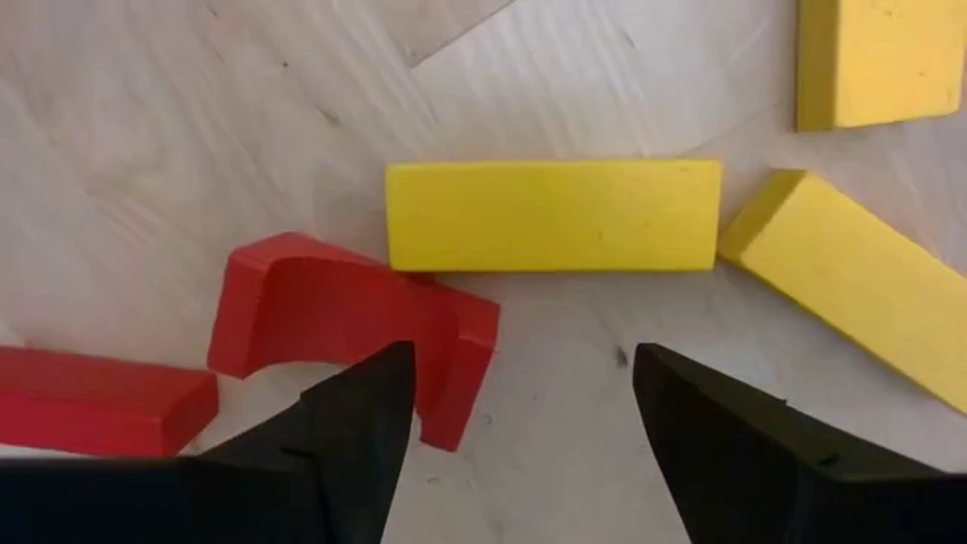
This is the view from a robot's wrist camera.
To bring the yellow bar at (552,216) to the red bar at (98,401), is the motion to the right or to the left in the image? left
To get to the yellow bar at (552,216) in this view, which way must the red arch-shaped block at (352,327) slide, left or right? right
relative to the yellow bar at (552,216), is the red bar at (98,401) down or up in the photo down
